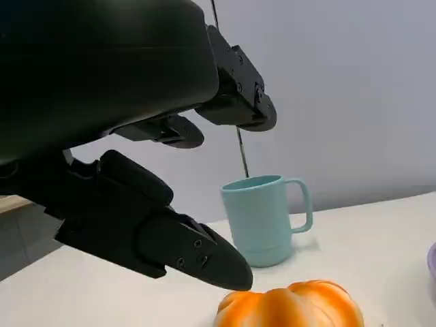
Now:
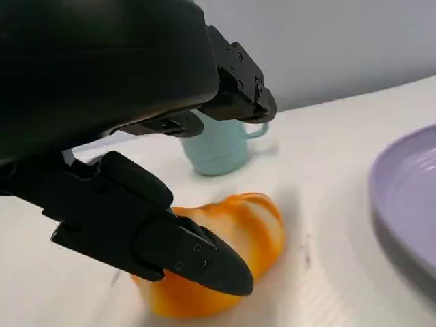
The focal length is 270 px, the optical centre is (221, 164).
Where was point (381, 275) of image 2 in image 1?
out of view
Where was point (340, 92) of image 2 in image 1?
[361, 197]
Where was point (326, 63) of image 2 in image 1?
[348, 172]
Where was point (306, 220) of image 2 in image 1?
[373, 309]
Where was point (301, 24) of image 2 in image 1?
[325, 141]
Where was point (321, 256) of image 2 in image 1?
out of view
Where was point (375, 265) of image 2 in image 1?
out of view
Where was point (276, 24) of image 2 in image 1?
[304, 139]
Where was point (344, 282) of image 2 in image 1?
out of view
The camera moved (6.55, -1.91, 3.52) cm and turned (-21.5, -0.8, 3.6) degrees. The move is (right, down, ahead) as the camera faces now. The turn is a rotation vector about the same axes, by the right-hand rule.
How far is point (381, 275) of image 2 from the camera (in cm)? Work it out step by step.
In image 1: out of view, so can't triangulate
Depth ≈ 15.0 cm
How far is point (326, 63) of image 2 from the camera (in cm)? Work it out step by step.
In image 1: (348, 172)
Lens distortion: small
Without the rotation = (348, 172) rotated by (21.5, 0.8, -3.6) degrees = (359, 57)
Disparity in x = 359 − 326 = 33 px
Pixels from centre = 359 − 221 = 138 px
Depth = (focal length × move right − pixels from centre × move ahead) / disparity = (270 × 6.55 − 138 × 3.52) / 33 = (1768.5 − 485.76) / 33 = 1282.74 / 33 = 38.9 cm
